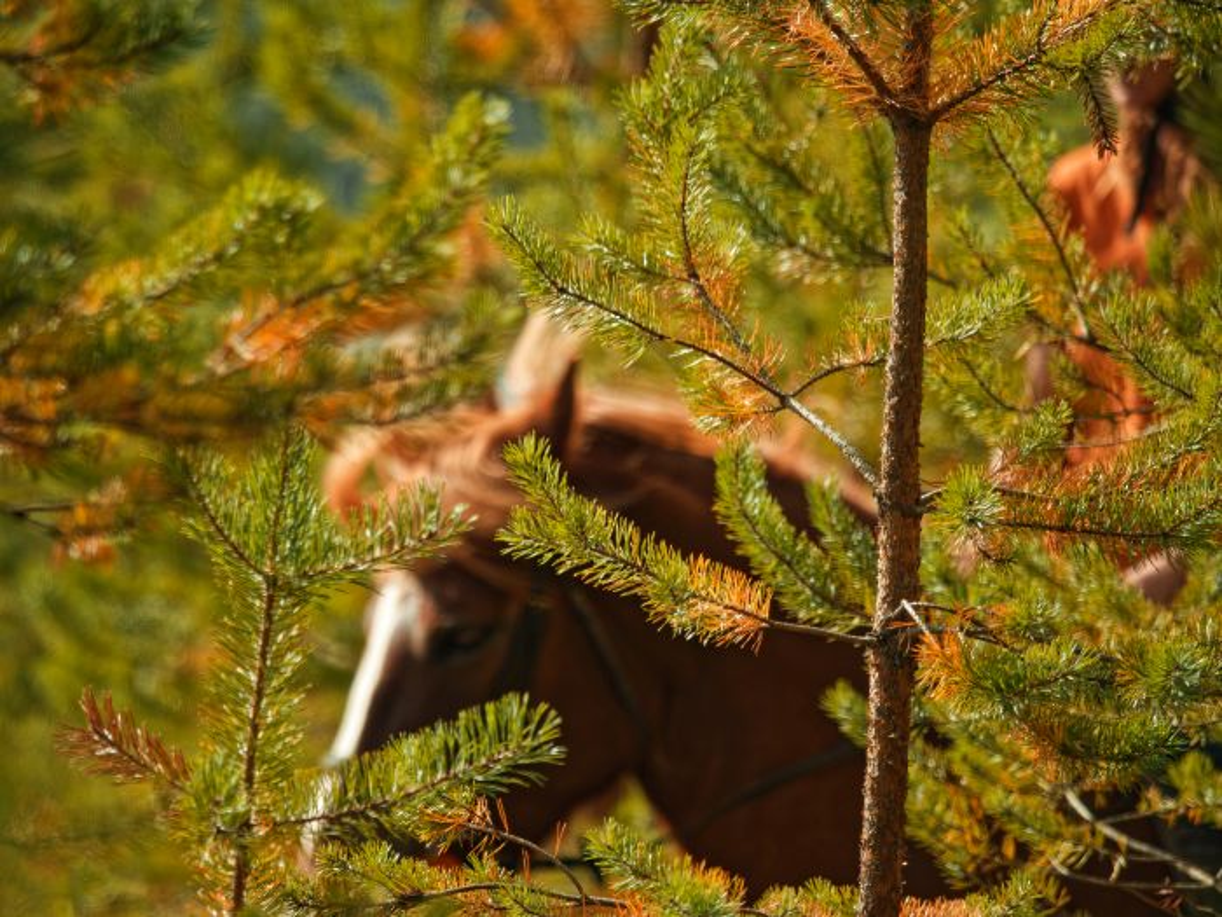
depth of the horse at 610,654
Options: 5.04 metres | 2.42 metres | 1.16 metres
2.42 metres
the horse at 610,654, width
Options: 0.12 metres | 1.08 metres | 0.52 metres | 0.25 metres
0.52 metres
